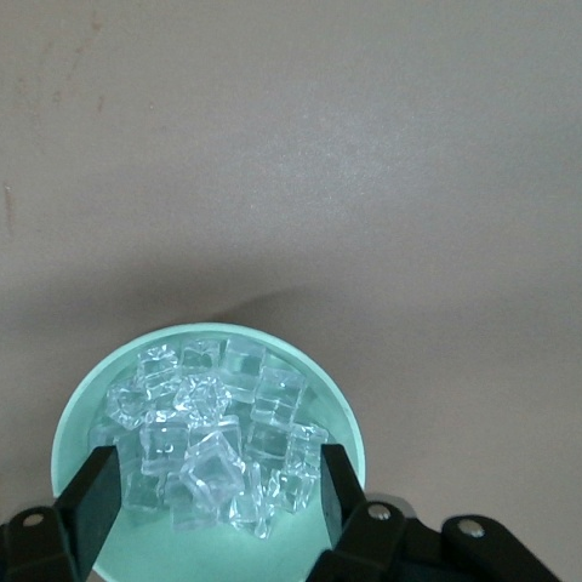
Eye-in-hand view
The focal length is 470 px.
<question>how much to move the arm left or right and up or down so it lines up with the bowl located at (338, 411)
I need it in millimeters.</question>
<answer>Right by 50 mm, up by 2 mm</answer>
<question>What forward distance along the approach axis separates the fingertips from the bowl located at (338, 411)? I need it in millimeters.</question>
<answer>Roughly 43 mm</answer>
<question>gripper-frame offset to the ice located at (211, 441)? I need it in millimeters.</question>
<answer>Left by 7 mm, down by 21 mm, forward by 65 mm</answer>
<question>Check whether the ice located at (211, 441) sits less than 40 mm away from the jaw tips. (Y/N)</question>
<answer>N</answer>
